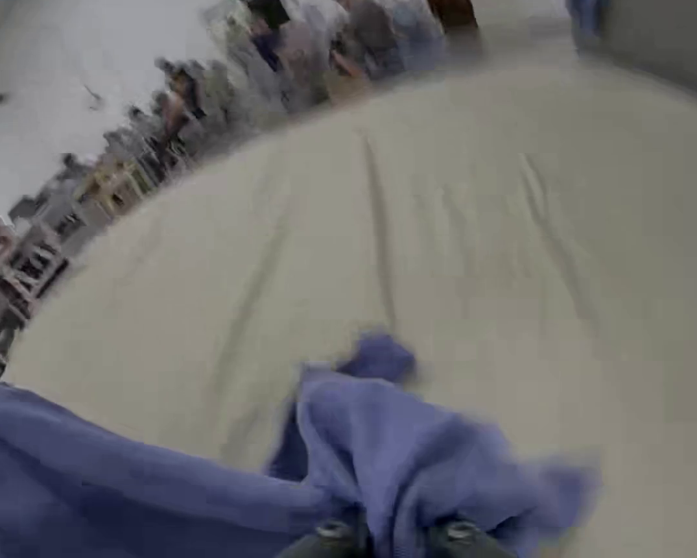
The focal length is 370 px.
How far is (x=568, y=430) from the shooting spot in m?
0.198

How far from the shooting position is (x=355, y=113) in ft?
3.126

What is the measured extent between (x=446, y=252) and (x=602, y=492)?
0.883 feet

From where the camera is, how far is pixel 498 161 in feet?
1.564

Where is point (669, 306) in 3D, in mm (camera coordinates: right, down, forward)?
(261, 7, 226)

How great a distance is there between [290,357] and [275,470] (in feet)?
0.390

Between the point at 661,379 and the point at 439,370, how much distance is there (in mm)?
173

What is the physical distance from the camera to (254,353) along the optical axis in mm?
380

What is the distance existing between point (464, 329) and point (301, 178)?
0.515m

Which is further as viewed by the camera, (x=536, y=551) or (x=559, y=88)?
(x=559, y=88)

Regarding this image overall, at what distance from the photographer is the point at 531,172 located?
0.430 meters

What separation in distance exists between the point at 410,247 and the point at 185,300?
0.356 metres

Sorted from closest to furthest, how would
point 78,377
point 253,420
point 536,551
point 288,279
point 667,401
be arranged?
point 536,551, point 667,401, point 253,420, point 288,279, point 78,377

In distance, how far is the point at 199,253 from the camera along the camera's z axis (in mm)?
655

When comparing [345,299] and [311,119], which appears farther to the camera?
[311,119]

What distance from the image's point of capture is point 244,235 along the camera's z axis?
61.5cm

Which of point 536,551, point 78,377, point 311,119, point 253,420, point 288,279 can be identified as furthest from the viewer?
point 311,119

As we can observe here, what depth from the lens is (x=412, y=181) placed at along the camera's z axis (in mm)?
518

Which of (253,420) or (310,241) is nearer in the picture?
(253,420)

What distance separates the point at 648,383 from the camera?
0.193 meters

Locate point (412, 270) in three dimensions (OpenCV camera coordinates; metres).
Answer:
(0.065, -0.009, 0.374)

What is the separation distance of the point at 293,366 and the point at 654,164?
0.507 metres

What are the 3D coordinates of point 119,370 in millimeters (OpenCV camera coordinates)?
(-358, 120, 494)
